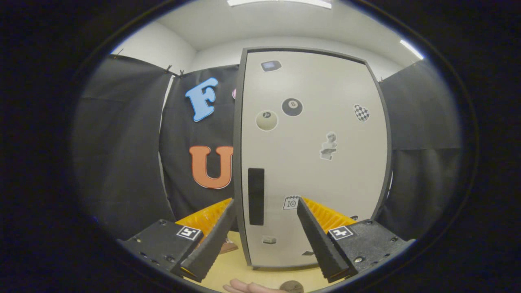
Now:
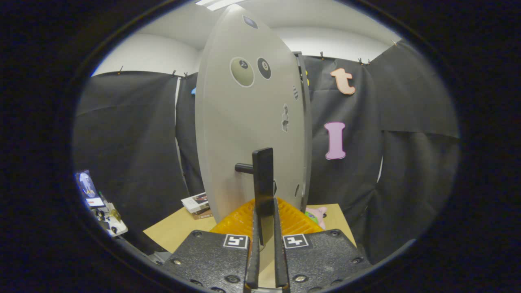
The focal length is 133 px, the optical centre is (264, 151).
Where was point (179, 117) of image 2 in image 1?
[165, 127]
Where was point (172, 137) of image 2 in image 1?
[155, 150]
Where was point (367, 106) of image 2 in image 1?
hidden
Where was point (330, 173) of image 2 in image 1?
hidden
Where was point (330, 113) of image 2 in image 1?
hidden
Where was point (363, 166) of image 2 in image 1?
hidden
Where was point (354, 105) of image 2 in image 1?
hidden
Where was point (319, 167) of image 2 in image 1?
hidden
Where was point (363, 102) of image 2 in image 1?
hidden
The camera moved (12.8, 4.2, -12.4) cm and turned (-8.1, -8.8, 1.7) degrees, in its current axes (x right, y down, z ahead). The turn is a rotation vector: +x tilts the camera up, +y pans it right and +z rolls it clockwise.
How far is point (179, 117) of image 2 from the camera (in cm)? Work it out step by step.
Match in image 1: (165, 127)
Lens distortion: too large to triangulate
Estimated depth ≈ 100.2 cm
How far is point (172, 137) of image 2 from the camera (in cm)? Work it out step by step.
Match in image 1: (155, 150)
Lens distortion: too large to triangulate
Estimated depth ≈ 96.7 cm
